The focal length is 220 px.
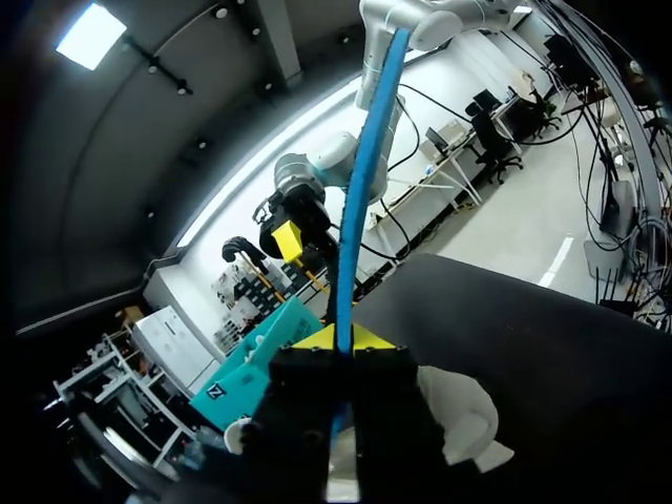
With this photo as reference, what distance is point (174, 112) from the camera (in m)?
1.740

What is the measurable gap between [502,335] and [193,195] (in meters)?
3.753

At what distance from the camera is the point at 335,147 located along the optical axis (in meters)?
0.405

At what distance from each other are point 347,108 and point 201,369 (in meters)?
4.501

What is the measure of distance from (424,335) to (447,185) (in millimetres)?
3260

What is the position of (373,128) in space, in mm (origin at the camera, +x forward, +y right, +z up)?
(73, 12, 44)

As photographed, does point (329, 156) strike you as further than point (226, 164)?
No

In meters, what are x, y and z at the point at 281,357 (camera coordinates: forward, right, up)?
(0.076, -0.023, -0.042)

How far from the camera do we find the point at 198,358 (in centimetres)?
246.6

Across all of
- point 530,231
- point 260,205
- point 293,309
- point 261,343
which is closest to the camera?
point 261,343

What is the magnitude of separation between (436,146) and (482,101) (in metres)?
1.416

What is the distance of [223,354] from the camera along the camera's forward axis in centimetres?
288.7

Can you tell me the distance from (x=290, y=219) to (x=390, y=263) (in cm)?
322.4

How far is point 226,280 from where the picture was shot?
3.324 meters

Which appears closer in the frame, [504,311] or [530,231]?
[504,311]

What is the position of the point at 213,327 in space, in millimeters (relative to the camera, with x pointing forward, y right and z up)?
(3145, -2163, -1357)

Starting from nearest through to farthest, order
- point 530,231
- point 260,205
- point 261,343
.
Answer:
point 261,343, point 530,231, point 260,205

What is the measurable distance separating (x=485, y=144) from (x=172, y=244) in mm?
4934

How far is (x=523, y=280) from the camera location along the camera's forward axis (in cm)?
22.8

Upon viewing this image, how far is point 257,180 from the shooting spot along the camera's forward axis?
10.425 ft

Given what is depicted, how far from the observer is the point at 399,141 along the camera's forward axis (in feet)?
10.066

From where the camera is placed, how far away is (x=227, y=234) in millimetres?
3286

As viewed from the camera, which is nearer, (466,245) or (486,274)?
(486,274)
